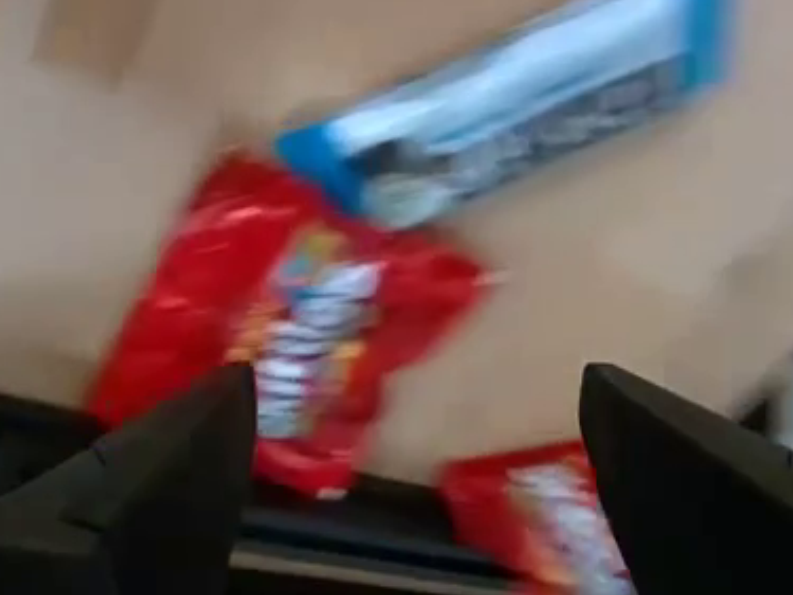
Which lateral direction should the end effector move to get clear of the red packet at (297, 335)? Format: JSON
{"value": "right"}
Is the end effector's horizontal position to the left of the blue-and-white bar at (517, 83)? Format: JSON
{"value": true}
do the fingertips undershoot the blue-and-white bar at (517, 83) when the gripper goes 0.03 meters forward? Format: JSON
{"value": true}
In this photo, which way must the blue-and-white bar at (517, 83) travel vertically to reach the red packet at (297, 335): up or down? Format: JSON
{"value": "down"}
